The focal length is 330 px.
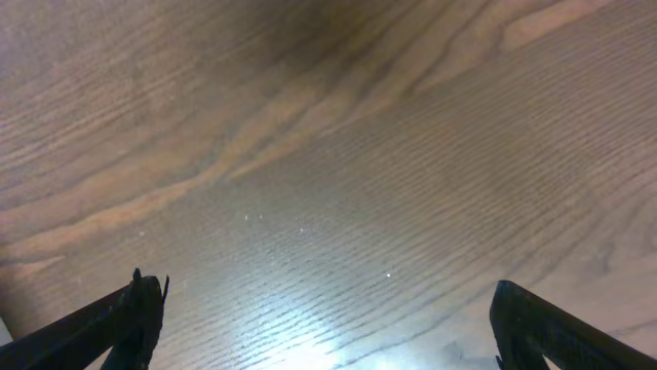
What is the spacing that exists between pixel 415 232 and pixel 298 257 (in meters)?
0.089

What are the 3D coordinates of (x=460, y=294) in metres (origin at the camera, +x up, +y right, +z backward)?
(-0.083, 0.101, -0.249)

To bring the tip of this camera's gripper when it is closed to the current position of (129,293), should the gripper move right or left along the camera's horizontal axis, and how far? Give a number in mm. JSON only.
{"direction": "left", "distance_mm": 48}

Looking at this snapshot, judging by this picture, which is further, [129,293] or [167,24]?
[167,24]

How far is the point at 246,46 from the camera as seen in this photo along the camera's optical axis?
9.56 inches

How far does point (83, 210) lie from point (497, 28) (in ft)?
1.102

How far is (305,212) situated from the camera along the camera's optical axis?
0.814 ft

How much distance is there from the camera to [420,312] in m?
0.250

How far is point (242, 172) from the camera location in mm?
247

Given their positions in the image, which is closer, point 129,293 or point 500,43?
point 129,293

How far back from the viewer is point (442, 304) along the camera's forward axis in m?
0.250

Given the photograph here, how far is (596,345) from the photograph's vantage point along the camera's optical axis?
6.2 cm

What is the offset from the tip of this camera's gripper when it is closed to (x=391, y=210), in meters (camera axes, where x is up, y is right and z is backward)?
(0.015, 0.049, -0.152)

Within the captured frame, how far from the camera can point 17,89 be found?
0.813ft

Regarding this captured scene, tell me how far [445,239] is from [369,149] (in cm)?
8.8

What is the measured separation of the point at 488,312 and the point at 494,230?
63 millimetres

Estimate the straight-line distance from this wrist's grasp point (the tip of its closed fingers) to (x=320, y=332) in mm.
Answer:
176

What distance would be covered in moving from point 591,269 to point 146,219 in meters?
0.337

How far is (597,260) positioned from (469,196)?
108mm

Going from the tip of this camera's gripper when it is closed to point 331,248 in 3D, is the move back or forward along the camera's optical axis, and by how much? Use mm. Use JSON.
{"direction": "forward", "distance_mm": 154}

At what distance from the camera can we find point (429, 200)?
0.246 metres

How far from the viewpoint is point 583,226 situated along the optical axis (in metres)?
0.245

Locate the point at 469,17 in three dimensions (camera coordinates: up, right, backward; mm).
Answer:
(120, 104, -239)

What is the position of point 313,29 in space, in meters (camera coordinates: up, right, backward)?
(0.112, -0.009, -0.241)
